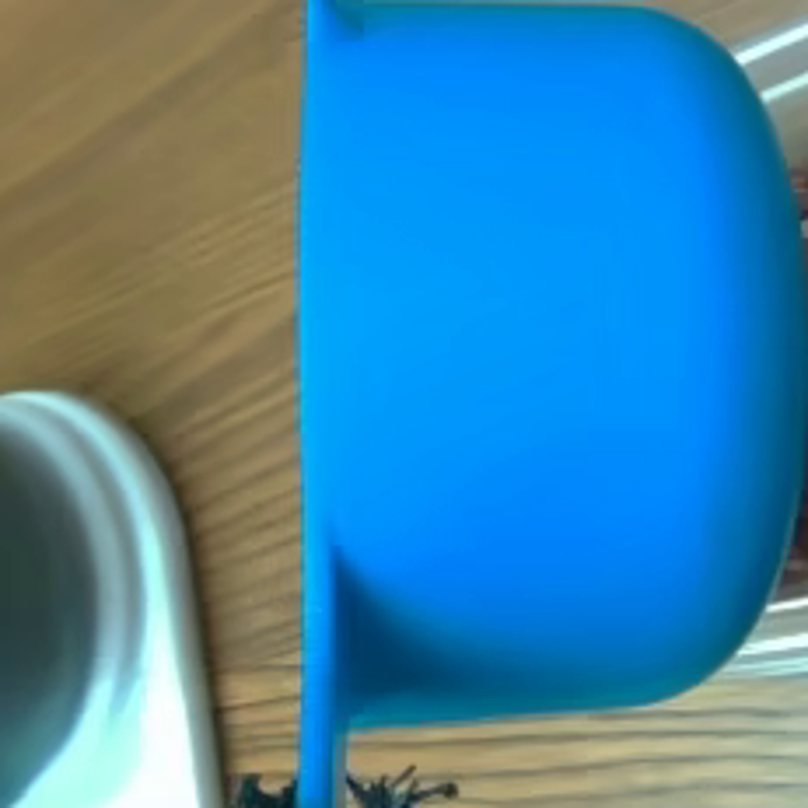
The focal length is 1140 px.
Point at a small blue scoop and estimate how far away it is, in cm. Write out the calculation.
Location: (554, 253)
Endpoints: (306, 473), (802, 473)
Size in the image = 802 − 306 = 496 px
Actual size ≈ 4.3 cm
Depth = focal length × actual size ÷ size in the image = 1140 × 4.3 ÷ 496 = 9.9 cm
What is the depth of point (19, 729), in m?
0.332
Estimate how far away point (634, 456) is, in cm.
9.4
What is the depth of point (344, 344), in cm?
9.3
